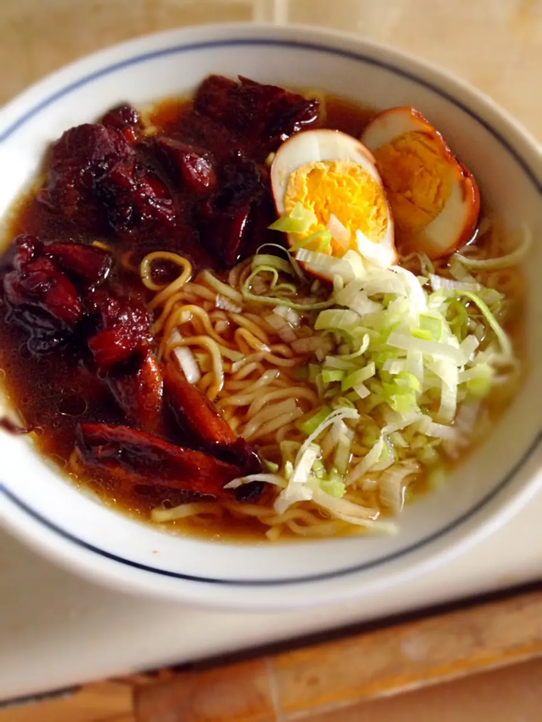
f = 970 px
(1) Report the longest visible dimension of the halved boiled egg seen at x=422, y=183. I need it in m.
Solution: 0.056
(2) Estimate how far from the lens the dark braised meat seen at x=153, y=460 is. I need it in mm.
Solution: 315
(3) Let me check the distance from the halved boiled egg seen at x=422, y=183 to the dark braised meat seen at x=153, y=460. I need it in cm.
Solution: 14.1
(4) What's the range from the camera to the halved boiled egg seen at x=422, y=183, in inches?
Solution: 14.0
